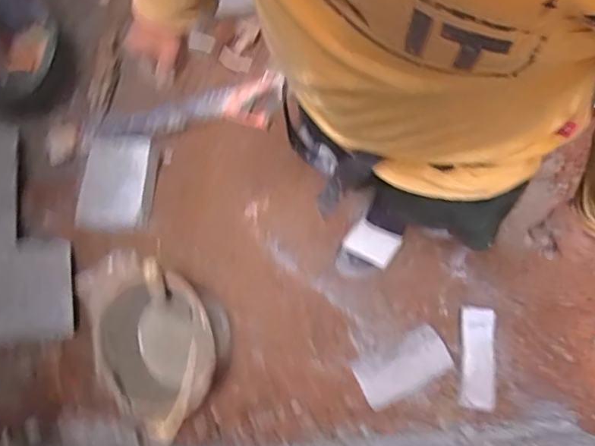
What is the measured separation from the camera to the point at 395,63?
0.34m

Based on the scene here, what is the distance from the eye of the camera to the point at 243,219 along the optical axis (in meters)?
1.33

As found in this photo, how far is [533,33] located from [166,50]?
1.577ft

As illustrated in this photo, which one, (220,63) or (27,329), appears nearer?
(27,329)

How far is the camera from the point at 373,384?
1.21m

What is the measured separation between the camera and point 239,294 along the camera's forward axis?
1.31 m

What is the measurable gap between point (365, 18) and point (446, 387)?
1.09m

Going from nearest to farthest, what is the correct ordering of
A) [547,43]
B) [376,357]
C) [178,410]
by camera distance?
[547,43] < [178,410] < [376,357]

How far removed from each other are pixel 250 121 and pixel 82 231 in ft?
1.56

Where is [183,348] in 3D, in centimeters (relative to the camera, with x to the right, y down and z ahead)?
(-24.4, 26.9, 125.5)

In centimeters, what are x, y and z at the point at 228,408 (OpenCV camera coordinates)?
(-15.1, 40.8, 129.2)

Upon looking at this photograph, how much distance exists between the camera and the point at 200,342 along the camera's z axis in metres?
1.12

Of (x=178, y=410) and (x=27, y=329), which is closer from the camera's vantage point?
(x=178, y=410)

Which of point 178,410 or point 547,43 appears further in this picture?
point 178,410

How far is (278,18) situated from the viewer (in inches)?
14.98

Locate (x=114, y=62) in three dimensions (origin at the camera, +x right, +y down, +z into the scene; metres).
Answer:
(-0.470, -0.413, 1.470)

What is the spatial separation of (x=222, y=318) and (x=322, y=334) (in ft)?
0.74

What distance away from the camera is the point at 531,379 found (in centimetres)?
125.2

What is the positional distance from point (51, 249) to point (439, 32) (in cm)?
125.4

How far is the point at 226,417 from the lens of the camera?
1.29 m

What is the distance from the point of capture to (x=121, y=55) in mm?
1469

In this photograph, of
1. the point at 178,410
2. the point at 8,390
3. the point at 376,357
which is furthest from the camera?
the point at 8,390

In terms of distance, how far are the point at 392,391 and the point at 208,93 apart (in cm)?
82.1
